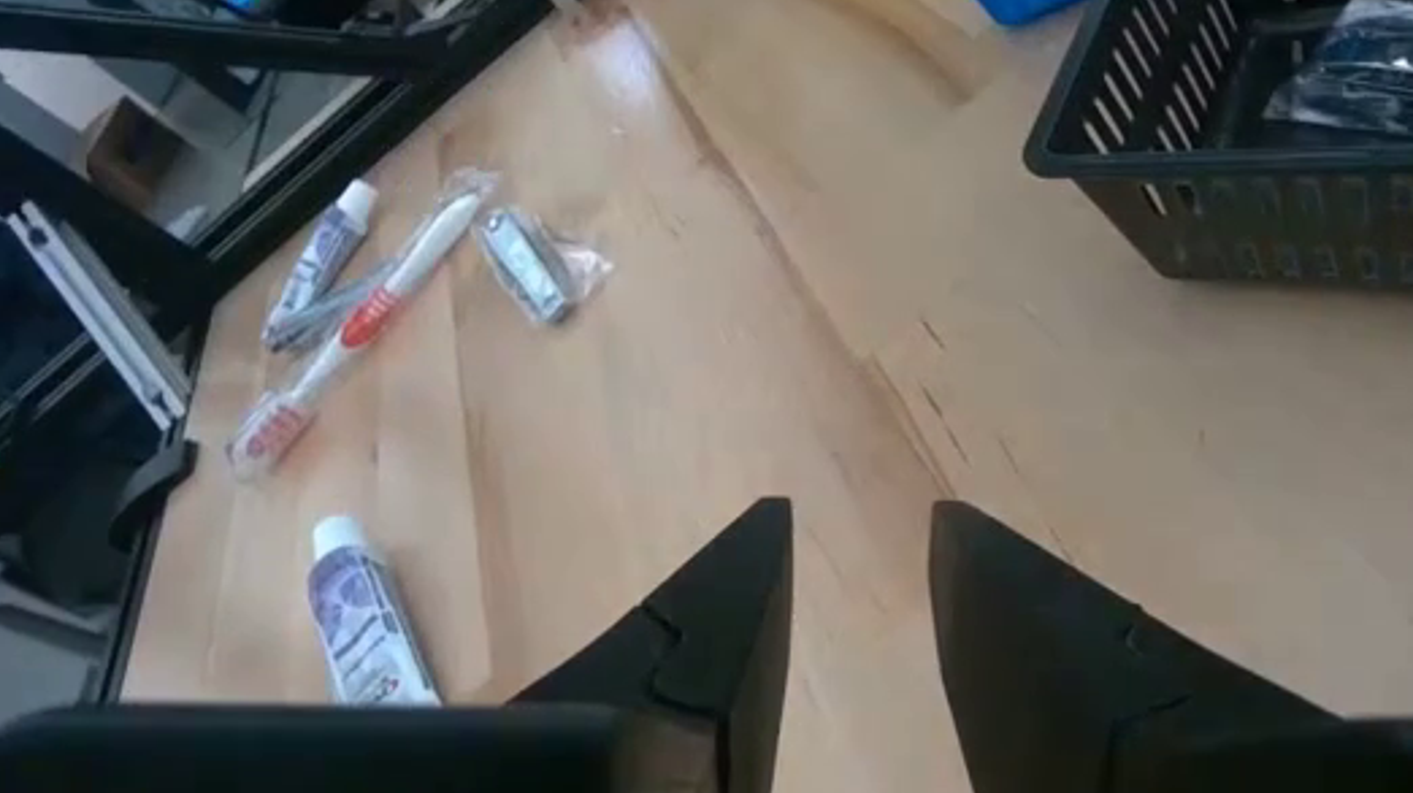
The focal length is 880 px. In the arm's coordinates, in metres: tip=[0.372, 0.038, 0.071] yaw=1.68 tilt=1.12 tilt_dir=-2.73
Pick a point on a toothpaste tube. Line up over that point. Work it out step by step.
Toothpaste tube: pixel (377, 664)
Going straight down, the gripper lands at: (1084, 721)
Error right in the picture ≈ -0.202 m
Error up in the picture ≈ 0.045 m
Picture right, in the arm's axes = (cos(yaw), sin(yaw)) = (cos(1.68), sin(1.68)) = (-0.109, 0.994)
Picture up, in the arm's axes = (-sin(yaw), cos(yaw)) = (-0.994, -0.109)
Move = error right · picture right + error up · picture up = -0.202 · (-0.109, 0.994) + 0.045 · (-0.994, -0.109) = (-0.023, -0.206) m
Goal = tip + move = (0.372, 0.038) + (-0.023, -0.206) = (0.349, -0.168) m
Distance to move = √((-0.023)² + (-0.206)²) = 0.207 m
Lined up already (within 0.02 m)? 0.207 ≥ 0.02, so no
